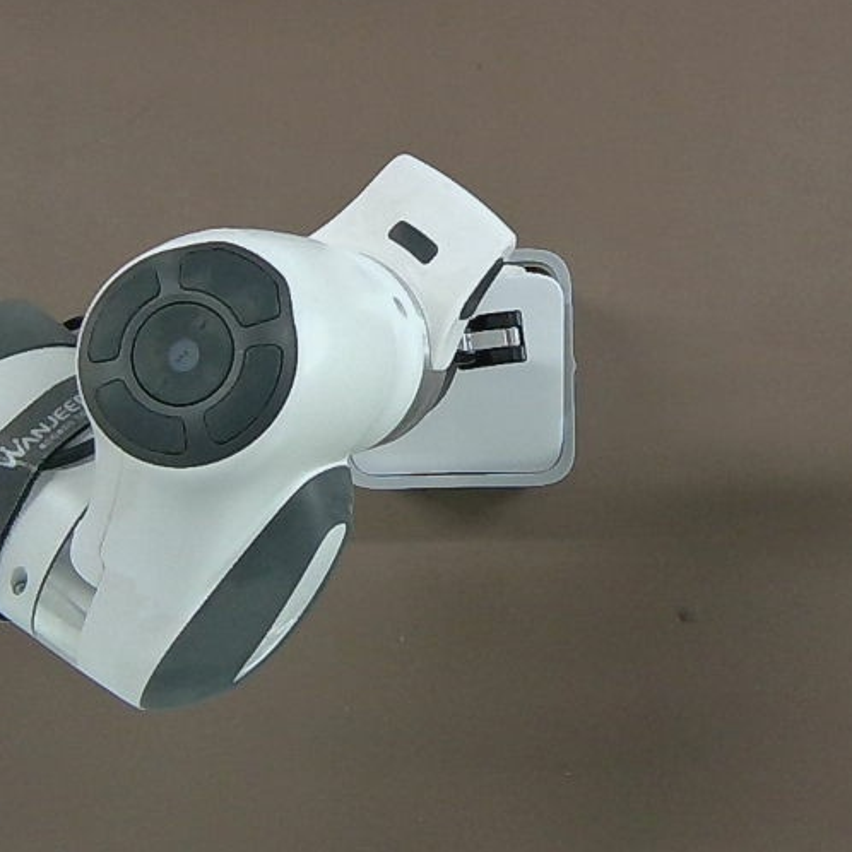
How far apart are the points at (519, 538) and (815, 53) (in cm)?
42.3
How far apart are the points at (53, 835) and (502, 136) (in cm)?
59.0
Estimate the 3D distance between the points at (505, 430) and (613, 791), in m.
0.287
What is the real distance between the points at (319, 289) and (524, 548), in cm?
50.0
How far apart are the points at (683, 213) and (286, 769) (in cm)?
49.0
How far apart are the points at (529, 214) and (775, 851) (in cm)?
48.0
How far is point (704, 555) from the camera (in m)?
0.842
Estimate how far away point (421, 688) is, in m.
0.829
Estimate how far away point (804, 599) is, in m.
0.838
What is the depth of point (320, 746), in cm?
82.1
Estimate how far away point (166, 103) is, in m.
0.878
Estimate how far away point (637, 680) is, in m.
0.833
